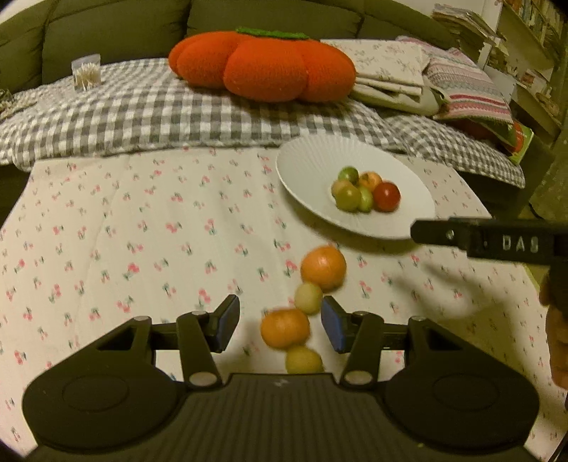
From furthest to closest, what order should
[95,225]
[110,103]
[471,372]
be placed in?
[110,103] > [95,225] > [471,372]

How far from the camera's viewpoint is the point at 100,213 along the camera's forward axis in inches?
9.93

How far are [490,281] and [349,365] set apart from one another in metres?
0.34

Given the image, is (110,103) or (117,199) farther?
(110,103)

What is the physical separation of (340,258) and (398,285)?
8.0 centimetres

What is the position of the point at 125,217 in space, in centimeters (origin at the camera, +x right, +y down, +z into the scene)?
(-17.1, -2.4, 25.5)

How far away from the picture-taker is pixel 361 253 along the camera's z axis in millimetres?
271

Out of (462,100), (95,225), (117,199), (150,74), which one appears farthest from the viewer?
(462,100)

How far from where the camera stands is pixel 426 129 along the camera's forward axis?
49.6 centimetres

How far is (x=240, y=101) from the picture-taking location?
0.38m

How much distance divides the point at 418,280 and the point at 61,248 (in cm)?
38.7

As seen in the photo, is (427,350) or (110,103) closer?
(427,350)

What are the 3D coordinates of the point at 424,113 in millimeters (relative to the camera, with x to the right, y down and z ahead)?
(360, -315, 537)

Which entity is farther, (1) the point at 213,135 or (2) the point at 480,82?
(2) the point at 480,82

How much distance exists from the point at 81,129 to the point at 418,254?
0.51 metres

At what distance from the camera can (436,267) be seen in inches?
10.82

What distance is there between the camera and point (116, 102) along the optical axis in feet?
1.05

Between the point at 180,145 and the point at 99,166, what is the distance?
0.13 metres

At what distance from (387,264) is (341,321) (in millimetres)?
182

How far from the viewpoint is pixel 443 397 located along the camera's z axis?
46mm

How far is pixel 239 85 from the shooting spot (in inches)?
13.04

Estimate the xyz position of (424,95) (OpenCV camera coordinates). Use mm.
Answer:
(351, -351, 508)

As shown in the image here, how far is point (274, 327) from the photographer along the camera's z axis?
0.575 feet
